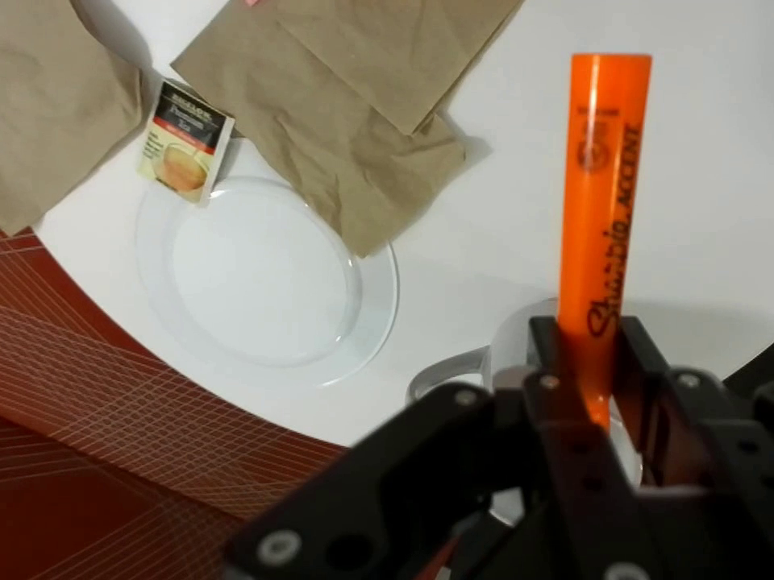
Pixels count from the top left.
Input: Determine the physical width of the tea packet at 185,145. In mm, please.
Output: 52
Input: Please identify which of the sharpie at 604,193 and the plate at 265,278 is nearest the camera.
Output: sharpie
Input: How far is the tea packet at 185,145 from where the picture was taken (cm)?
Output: 36.3
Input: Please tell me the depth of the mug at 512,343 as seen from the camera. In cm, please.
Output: 34.2
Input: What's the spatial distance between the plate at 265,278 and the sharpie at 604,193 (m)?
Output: 0.322
